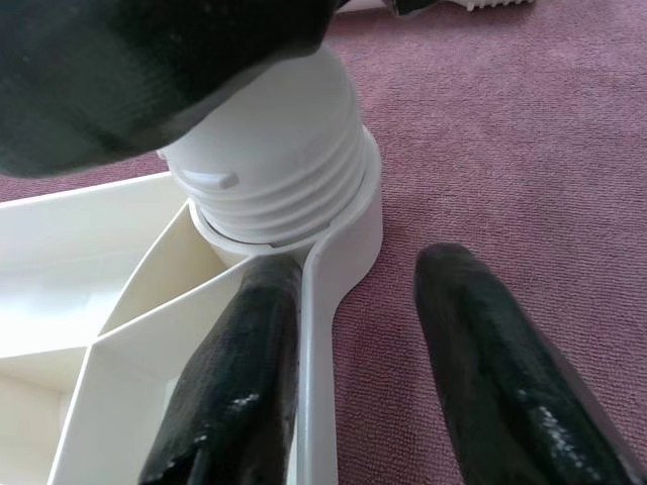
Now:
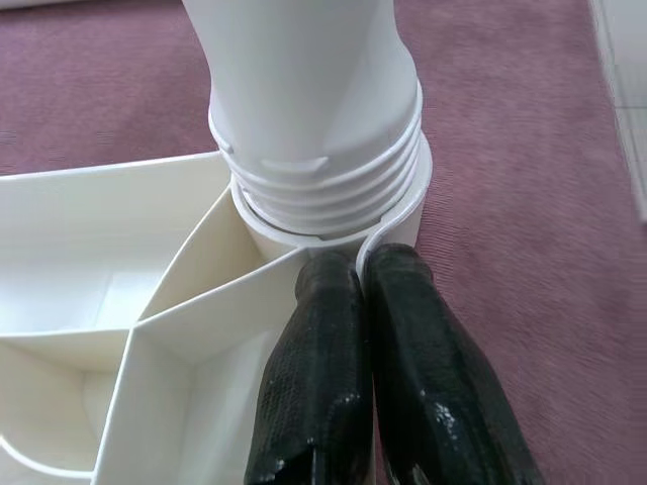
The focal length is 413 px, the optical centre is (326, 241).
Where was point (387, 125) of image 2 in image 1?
moved
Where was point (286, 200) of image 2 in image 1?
moved
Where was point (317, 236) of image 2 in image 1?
moved
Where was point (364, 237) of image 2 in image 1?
moved
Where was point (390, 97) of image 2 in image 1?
moved
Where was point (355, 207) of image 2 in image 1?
moved
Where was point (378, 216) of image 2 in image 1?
moved
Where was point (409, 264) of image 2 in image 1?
on the gripper
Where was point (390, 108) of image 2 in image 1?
moved
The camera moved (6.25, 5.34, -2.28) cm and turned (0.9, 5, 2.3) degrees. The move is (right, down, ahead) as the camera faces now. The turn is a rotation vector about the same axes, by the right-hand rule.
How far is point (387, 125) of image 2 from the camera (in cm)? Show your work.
Same point in image 1: it moved, so can't triangulate
Depth ≈ 8.5 cm
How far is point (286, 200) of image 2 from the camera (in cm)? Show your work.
Same point in image 1: it moved, so can't triangulate
Depth ≈ 9.4 cm
